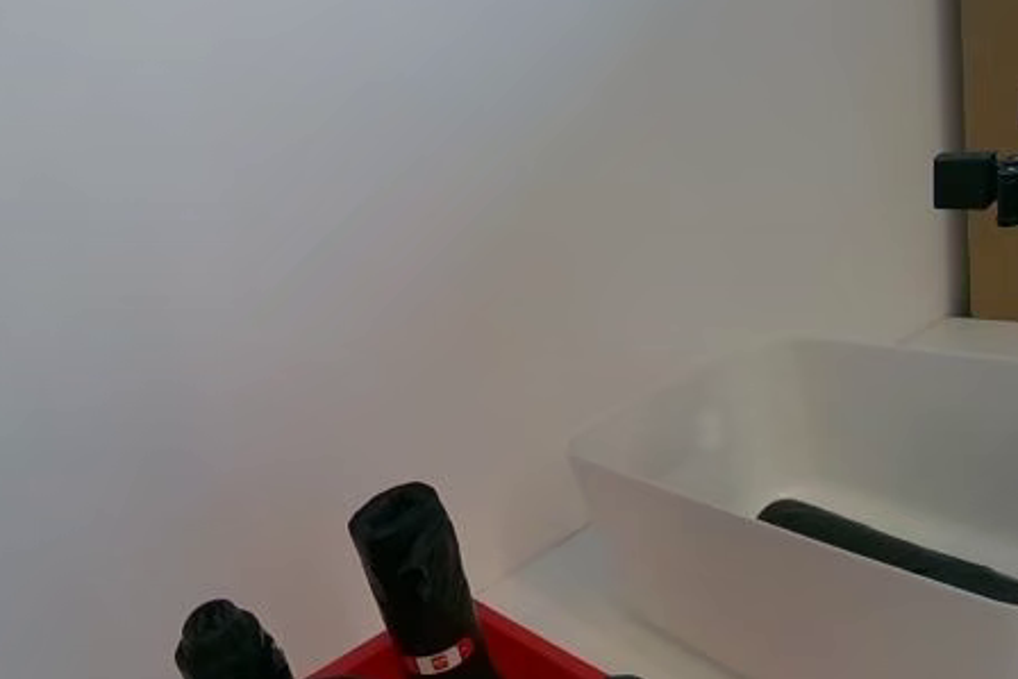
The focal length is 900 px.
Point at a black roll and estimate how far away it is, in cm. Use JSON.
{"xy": [403, 530], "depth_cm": 39.5}
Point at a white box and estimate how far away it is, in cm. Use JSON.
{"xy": [966, 455], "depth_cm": 50.4}
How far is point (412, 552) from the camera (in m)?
0.392
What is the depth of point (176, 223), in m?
0.487
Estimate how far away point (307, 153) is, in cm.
51.5
